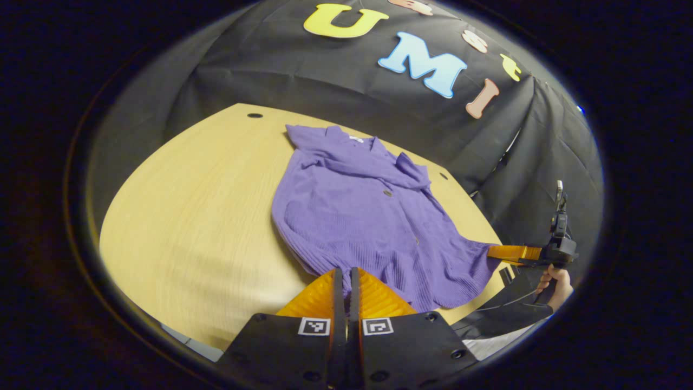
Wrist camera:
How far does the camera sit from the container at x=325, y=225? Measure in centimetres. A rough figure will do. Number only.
not in frame
